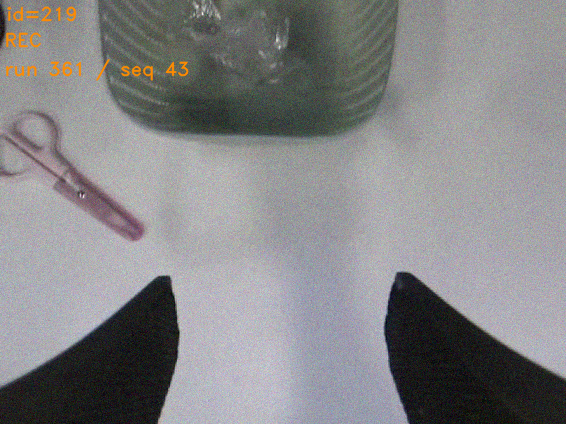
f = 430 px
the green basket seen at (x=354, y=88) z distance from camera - 282 millimeters
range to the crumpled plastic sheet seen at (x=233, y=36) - 311 millimeters
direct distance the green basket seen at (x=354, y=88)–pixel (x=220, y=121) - 95 millimeters
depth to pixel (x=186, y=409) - 306 millimeters
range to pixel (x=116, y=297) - 308 millimeters
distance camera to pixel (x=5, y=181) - 309 millimeters
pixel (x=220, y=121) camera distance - 307 millimeters
